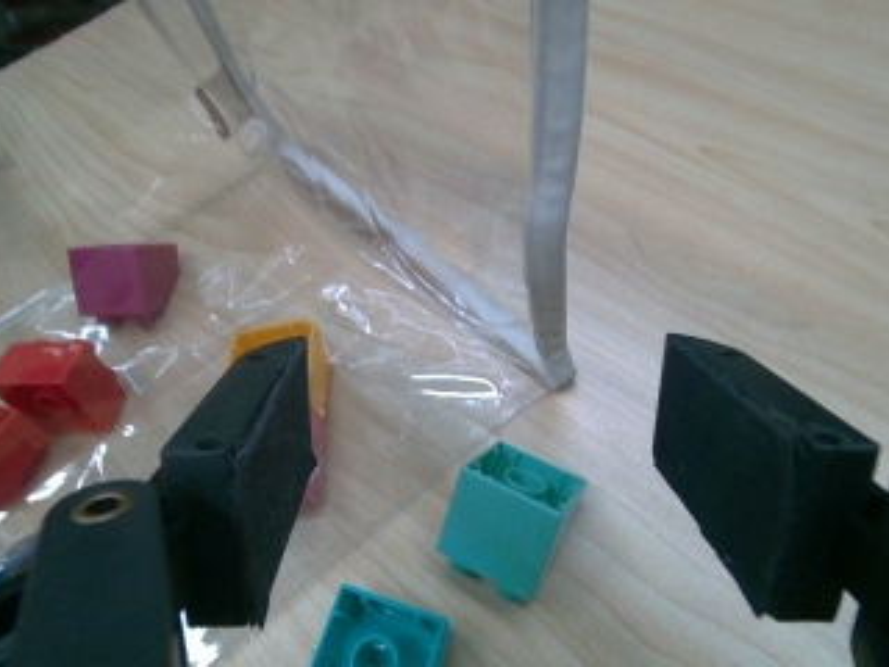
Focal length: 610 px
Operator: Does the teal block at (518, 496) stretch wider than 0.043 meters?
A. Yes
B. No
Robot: B
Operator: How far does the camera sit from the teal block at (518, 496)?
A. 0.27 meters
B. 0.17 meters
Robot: B
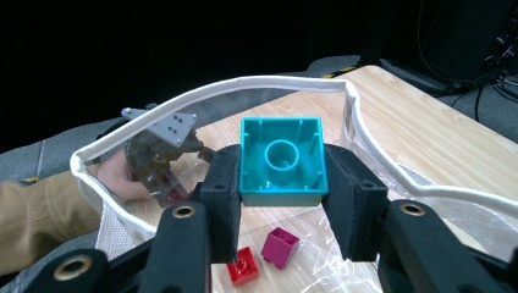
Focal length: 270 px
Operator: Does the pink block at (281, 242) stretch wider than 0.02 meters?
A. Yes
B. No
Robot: A
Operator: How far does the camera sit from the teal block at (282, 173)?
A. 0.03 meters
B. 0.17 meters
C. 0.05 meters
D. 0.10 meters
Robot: D
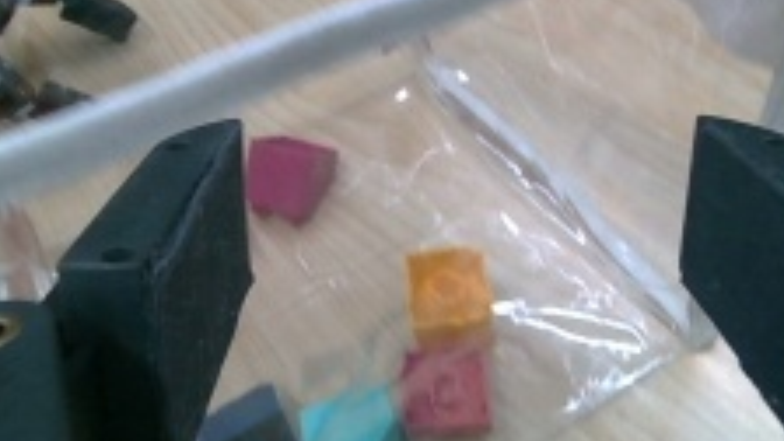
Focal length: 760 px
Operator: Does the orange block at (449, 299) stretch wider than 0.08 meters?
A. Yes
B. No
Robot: B
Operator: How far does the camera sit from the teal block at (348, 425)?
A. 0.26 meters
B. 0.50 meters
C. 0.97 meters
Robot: A
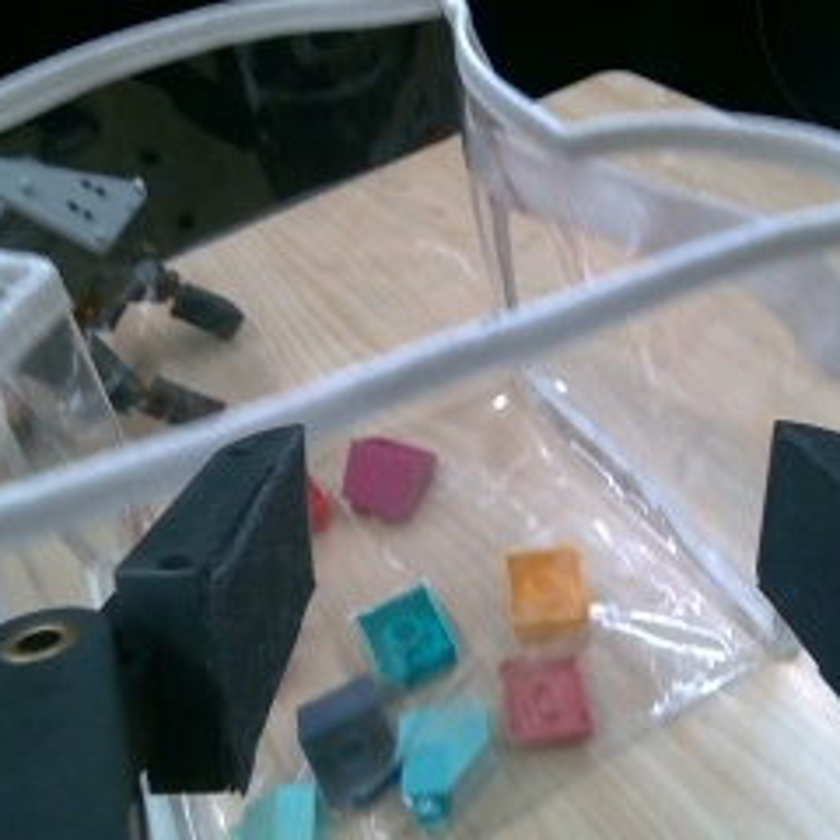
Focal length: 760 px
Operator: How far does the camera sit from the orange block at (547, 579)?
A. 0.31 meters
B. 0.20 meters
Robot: A
